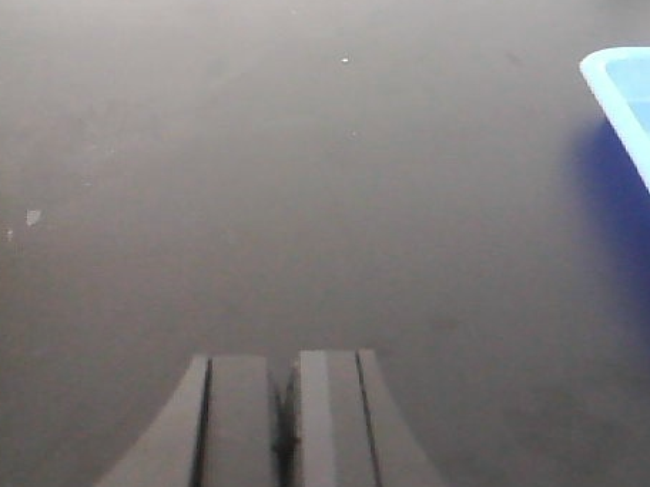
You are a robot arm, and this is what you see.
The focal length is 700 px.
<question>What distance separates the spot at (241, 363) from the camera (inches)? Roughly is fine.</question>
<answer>4 inches, roughly.</answer>
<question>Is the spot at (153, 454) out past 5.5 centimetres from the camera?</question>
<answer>Yes.</answer>
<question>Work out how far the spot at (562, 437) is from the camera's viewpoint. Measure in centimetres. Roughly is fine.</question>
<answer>I'd say 26 centimetres.</answer>
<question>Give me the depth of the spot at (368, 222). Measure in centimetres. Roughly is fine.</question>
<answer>It's roughly 37 centimetres from the lens.</answer>
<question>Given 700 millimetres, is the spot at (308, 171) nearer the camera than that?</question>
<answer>Yes.</answer>
